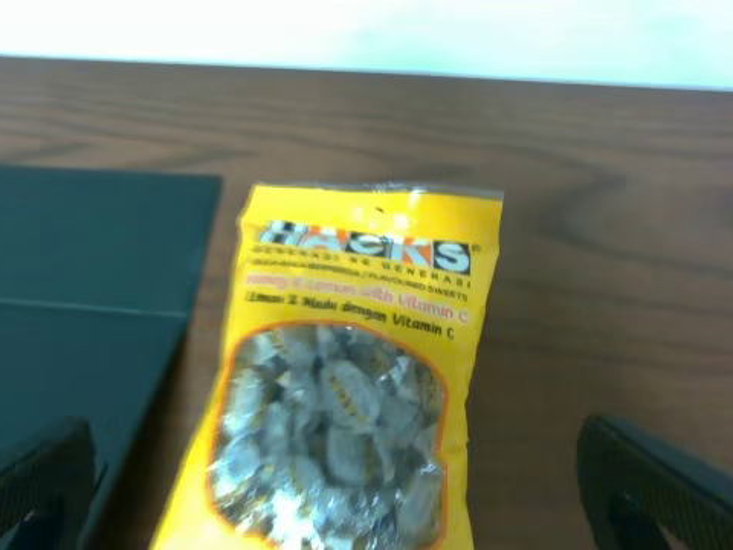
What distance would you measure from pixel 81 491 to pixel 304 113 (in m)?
0.23

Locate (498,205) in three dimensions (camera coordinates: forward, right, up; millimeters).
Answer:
(229, 59, 31)

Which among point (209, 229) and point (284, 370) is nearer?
point (284, 370)

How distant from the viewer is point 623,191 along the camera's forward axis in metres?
0.26

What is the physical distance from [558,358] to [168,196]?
19.8 cm

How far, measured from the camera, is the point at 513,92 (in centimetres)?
28.4

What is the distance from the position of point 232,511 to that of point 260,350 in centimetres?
5.5

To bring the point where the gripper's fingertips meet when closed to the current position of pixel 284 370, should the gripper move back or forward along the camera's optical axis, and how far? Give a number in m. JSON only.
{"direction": "forward", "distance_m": 0.085}

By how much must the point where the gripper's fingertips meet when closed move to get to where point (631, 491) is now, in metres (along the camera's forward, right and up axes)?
(-0.016, 0.048, 0.001)

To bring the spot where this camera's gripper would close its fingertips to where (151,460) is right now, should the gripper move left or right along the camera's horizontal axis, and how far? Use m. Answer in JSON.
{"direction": "left", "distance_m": 0.077}

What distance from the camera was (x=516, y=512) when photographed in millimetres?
188

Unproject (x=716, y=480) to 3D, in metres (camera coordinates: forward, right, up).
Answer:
(0.069, 0.046, -0.027)

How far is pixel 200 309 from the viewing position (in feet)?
0.72

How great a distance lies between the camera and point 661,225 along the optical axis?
0.25 metres

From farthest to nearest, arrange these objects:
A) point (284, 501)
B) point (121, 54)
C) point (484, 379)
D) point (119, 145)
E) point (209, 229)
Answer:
1. point (121, 54)
2. point (119, 145)
3. point (209, 229)
4. point (484, 379)
5. point (284, 501)

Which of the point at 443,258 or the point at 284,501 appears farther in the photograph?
the point at 443,258

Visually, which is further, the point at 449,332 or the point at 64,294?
the point at 64,294

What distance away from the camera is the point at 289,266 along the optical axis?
0.652 feet

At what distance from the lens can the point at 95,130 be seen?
264mm

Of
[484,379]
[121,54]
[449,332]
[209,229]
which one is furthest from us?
[121,54]

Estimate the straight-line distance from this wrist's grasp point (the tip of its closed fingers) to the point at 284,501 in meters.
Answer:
0.08

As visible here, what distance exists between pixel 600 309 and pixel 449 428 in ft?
0.32

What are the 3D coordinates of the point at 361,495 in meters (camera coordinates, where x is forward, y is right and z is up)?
(0.168, -0.002, -0.074)

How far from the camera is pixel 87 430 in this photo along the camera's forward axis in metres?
0.09

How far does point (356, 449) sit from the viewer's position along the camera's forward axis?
0.564ft

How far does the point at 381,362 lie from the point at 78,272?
0.15 metres

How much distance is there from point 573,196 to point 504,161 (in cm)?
3.8
